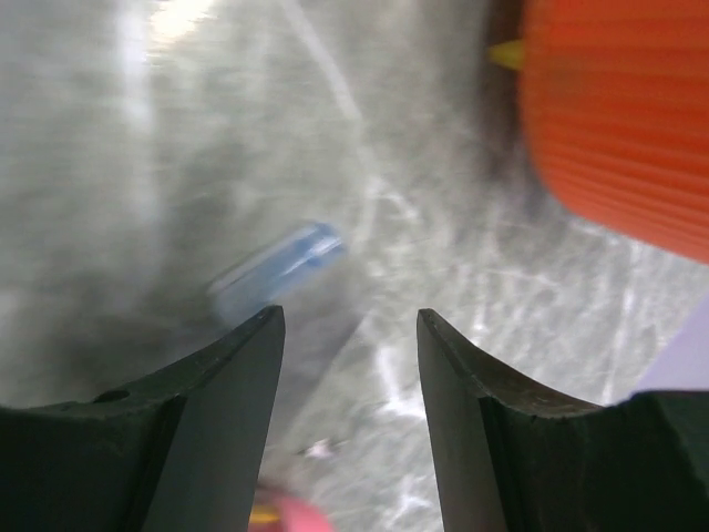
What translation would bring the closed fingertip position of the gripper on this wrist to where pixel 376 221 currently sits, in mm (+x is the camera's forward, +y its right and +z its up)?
(8, 10, 34)

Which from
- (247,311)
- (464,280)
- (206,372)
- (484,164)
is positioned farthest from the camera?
(464,280)

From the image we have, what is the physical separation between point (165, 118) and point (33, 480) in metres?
0.090

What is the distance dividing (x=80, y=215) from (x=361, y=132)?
8.3 cm

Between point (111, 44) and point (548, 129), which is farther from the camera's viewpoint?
point (548, 129)

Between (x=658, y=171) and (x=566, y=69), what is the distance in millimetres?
37

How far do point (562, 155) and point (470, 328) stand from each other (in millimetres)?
102

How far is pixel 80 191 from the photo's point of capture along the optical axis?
0.351 ft

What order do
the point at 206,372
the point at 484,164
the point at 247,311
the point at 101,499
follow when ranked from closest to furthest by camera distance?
the point at 101,499, the point at 206,372, the point at 247,311, the point at 484,164

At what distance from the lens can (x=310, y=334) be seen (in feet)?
0.537

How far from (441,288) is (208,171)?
0.110 metres

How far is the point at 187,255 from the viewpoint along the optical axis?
12.7 cm

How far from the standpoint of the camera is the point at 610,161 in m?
0.123

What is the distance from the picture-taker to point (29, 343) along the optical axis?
115mm

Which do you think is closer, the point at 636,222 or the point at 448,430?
the point at 448,430

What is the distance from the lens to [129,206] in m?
0.114

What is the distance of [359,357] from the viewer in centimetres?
18.2

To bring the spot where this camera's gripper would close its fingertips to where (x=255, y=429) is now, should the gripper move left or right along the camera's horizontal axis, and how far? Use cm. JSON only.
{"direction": "left", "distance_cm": 2.3}

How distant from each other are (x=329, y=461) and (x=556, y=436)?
0.176 meters

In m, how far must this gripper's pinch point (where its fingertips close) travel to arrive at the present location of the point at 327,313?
0.016

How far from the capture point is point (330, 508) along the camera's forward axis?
21.7cm

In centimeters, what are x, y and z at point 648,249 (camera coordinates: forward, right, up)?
(27.8, 18.4, 0.9)

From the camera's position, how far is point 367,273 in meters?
0.165

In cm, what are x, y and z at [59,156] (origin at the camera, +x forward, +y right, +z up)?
(10.2, -7.2, 2.5)

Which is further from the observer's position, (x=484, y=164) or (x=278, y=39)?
(x=484, y=164)

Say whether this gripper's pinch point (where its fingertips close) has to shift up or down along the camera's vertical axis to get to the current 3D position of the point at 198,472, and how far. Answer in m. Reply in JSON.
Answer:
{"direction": "down", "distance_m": 0.019}

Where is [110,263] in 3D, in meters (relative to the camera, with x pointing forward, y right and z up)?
(0.117, -0.068, 0.000)
